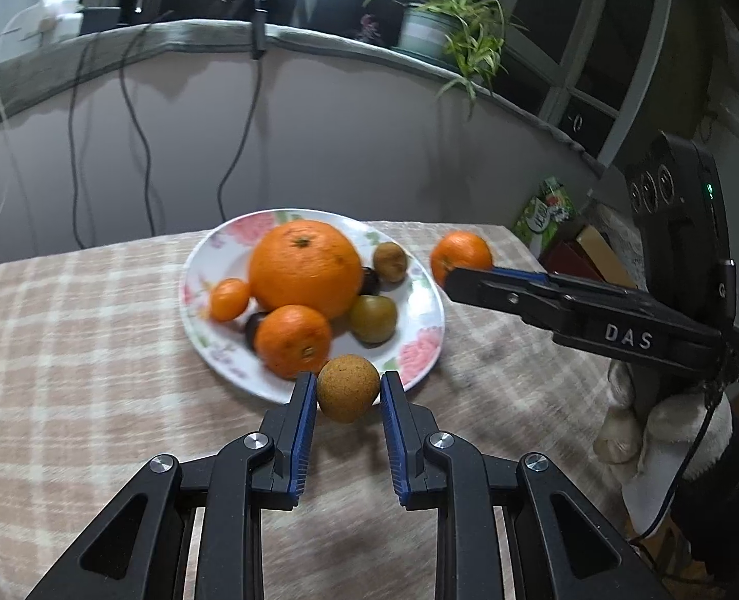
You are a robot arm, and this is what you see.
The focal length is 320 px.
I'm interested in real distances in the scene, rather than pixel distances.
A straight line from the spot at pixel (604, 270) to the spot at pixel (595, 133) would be 2.51 meters long.
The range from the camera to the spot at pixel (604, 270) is 0.64 meters.
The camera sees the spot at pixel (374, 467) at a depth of 0.16 meters.
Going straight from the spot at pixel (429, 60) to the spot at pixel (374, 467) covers 0.57 meters.
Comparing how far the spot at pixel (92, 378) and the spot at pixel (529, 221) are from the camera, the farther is the spot at pixel (529, 221).
